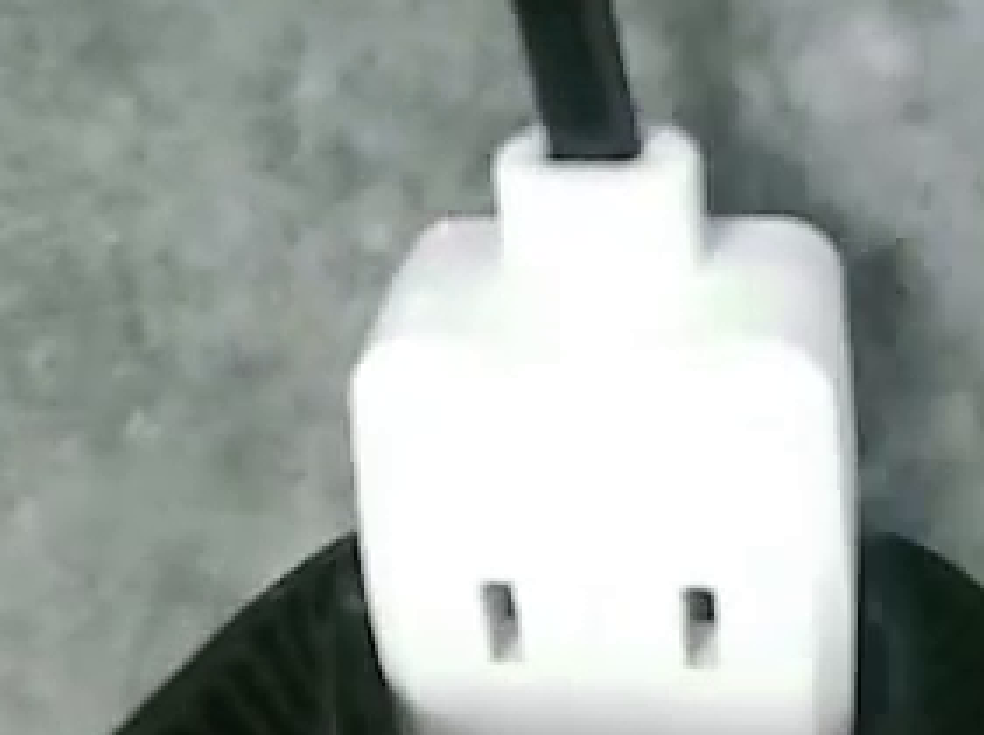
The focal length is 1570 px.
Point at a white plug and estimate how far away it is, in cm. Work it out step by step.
Position in the image: (607, 446)
Edges: (362, 554), (856, 554)
Size in pixels = 856 - 362 = 494 px
Real size: about 3.2 cm
Depth = focal length * real size / size in pixels = 1570 * 3.2 / 494 = 10.2 cm
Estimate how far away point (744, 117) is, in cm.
10.7
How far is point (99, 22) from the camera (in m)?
0.107
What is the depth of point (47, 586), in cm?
13.0
